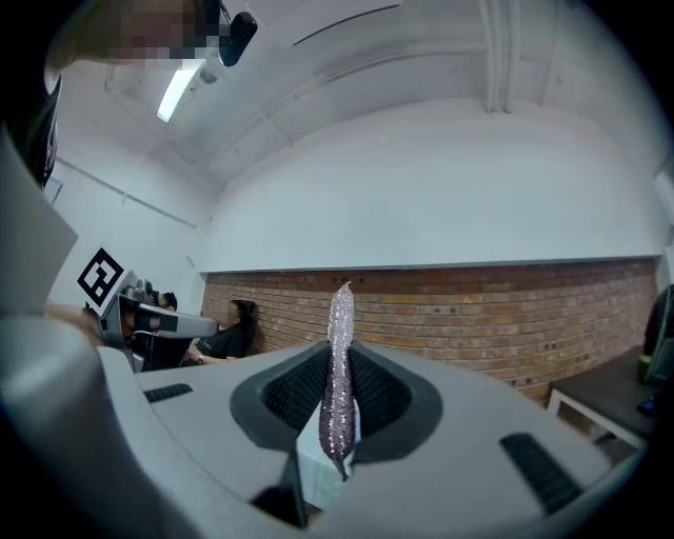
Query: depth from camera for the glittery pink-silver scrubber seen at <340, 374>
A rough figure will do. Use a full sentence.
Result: Along the camera's viewing axis, the glittery pink-silver scrubber seen at <340, 374> is 0.10 meters out.
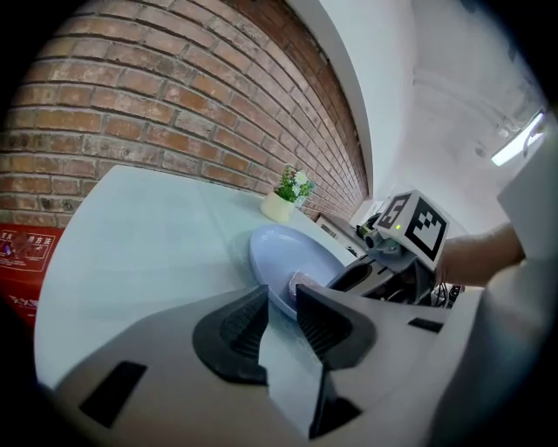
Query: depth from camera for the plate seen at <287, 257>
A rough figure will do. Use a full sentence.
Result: Along the camera's viewing axis, the plate seen at <287, 257> is 0.26 meters out.
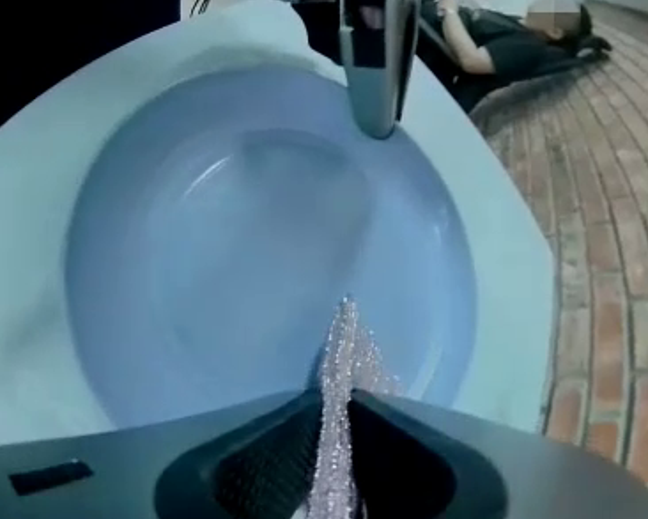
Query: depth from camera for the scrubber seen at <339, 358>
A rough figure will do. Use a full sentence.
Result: Along the camera's viewing axis, the scrubber seen at <339, 358> is 0.11 meters out.
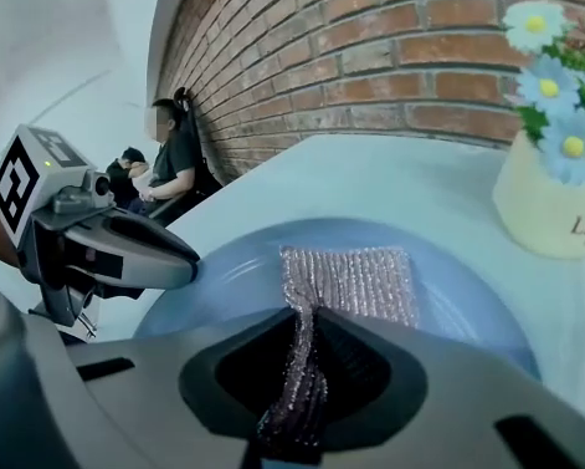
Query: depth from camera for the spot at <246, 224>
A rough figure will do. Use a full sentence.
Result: Along the camera's viewing axis, the spot at <246, 224> is 0.25 meters out.
